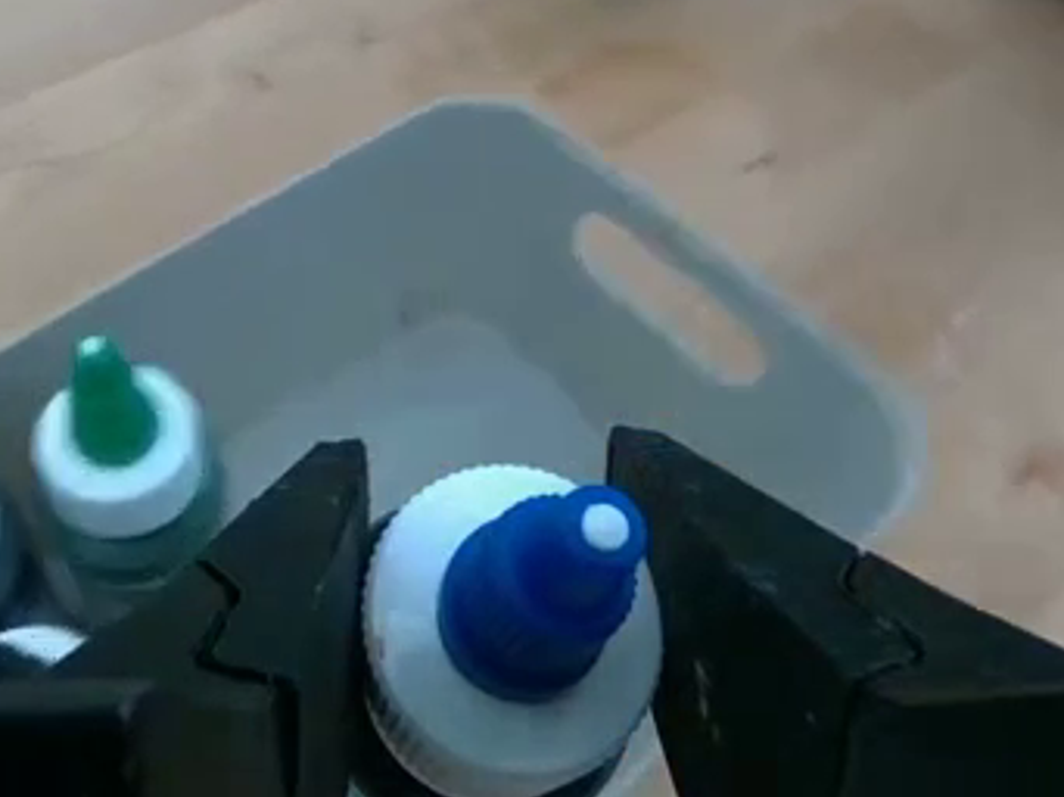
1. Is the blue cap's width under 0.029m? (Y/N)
Y
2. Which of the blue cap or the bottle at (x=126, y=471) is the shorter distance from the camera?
the blue cap
